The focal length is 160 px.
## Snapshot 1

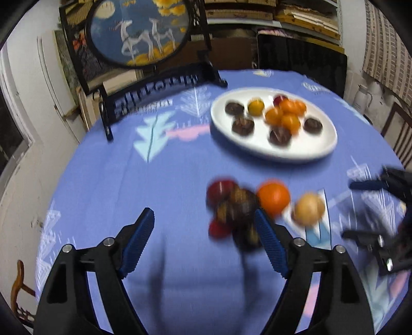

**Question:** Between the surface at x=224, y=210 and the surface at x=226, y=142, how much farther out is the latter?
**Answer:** 5.3 inches

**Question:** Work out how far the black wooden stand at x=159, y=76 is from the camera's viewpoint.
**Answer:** 15.2 inches

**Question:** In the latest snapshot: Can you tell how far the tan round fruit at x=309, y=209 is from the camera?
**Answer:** 5.6 inches

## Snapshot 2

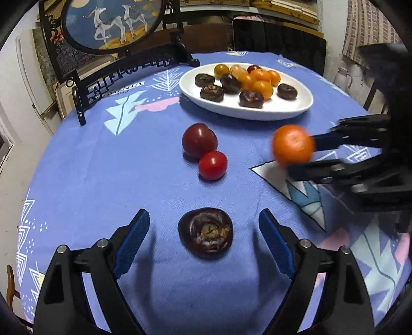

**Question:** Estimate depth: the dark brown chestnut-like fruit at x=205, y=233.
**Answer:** 4.5 inches

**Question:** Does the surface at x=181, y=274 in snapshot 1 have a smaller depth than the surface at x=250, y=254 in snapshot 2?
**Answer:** No

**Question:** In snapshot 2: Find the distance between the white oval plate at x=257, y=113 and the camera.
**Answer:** 7.2 inches

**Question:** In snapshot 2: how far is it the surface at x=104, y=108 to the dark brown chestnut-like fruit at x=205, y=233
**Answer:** 14.4 inches

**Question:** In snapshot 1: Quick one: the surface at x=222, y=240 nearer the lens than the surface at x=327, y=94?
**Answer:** Yes

